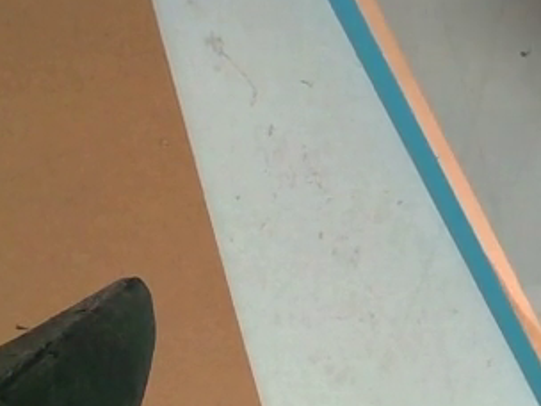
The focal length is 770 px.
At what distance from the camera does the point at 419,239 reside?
1.493 ft

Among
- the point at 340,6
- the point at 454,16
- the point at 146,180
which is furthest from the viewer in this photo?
the point at 454,16

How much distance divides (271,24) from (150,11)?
0.07 metres

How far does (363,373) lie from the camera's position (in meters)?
0.42

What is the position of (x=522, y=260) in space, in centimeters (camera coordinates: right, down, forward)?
(17.0, 3.9, 49.7)

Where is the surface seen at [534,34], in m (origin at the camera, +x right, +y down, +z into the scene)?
(0.189, -0.120, 0.529)

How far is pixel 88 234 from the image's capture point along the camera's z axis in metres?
0.36

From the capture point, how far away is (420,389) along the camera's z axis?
0.44m

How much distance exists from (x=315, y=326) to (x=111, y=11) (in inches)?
7.43

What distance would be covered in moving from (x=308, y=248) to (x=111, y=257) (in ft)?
0.36

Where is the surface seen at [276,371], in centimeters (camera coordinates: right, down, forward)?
(0.5, 8.7, 39.7)

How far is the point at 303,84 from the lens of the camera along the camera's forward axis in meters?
0.43

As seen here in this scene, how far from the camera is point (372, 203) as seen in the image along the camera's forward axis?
17.37 inches

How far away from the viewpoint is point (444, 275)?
461mm

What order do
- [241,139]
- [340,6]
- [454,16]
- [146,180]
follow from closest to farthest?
[146,180], [241,139], [340,6], [454,16]

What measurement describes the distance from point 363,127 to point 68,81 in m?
0.17

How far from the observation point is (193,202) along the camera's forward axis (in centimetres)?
38.2

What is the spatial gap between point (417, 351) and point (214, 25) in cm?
21.6

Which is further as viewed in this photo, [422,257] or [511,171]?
[511,171]

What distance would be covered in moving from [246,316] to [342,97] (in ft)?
0.45

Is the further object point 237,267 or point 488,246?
point 488,246

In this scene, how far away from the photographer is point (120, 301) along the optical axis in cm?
14.1
